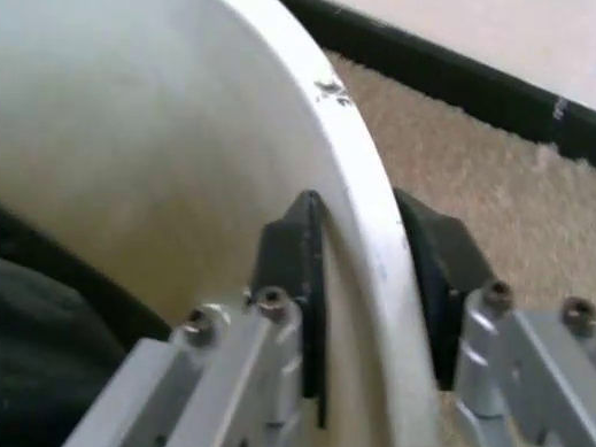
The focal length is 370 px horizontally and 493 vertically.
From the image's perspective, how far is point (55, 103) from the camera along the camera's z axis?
0.167 metres

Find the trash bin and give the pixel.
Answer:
[175,108]

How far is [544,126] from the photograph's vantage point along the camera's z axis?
1.229 feet

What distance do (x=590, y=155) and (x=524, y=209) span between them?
0.081m

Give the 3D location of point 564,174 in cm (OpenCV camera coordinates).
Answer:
(28.3, -3.9, 38.5)

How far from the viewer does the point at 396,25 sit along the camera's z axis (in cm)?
38.5

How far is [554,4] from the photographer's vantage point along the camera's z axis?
0.298 metres

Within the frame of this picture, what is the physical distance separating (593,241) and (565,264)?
0.037 meters

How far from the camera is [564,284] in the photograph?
354mm

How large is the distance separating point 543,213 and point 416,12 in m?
0.203

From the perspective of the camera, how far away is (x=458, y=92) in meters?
0.396

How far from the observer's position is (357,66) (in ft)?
1.417

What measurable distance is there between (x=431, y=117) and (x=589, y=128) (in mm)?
151

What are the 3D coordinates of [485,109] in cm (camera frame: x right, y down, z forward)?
(20.1, -9.2, 39.2)

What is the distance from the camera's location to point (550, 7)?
30.1 centimetres
